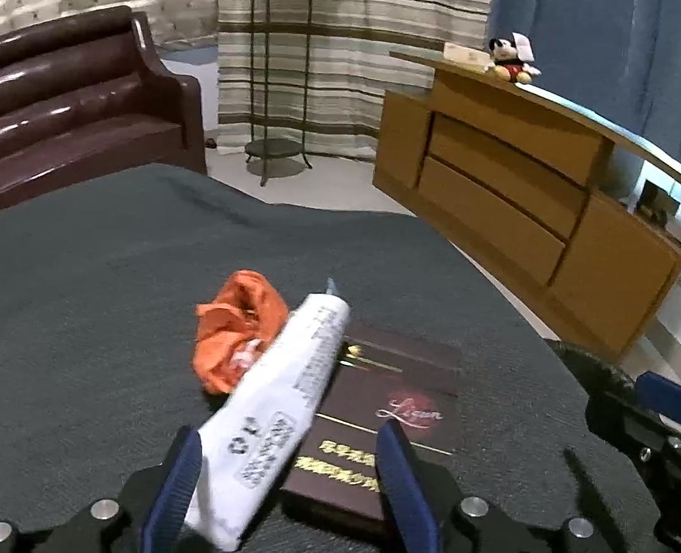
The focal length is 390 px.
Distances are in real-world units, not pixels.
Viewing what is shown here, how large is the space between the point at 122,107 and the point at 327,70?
960 millimetres

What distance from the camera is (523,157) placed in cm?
104.5

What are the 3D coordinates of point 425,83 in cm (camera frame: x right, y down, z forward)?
(41.8, -91.0, 161.5)

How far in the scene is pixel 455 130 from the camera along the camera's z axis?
124.0 centimetres

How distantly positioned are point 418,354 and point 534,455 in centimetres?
7.4

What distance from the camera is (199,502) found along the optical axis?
3.89 inches

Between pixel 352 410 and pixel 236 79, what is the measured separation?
1.977 meters

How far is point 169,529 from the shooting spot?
0.215 ft

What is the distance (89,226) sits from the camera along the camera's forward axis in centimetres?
26.4

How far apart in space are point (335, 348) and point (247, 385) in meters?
0.036

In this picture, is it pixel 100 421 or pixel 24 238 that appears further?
pixel 24 238

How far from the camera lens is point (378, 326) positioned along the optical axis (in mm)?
199

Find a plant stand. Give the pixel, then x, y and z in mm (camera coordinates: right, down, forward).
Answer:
(274, 148), at (-286, -595, 1688)

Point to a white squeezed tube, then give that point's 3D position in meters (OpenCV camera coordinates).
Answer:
(276, 411), at (-0.020, 0.042, 0.114)

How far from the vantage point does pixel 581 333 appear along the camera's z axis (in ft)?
3.276

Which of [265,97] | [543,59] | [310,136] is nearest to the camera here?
[543,59]

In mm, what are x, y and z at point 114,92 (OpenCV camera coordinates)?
(-971, -889, 1388)

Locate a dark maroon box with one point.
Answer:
[383, 411]

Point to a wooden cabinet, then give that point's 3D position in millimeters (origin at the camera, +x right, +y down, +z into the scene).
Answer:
[533, 211], at (597, -216, 1074)

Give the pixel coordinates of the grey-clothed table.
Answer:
(1, 368)

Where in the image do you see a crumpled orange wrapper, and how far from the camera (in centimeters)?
(236, 330), 13.9 centimeters

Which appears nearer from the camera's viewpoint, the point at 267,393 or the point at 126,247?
the point at 267,393

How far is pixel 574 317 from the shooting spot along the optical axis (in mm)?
1016
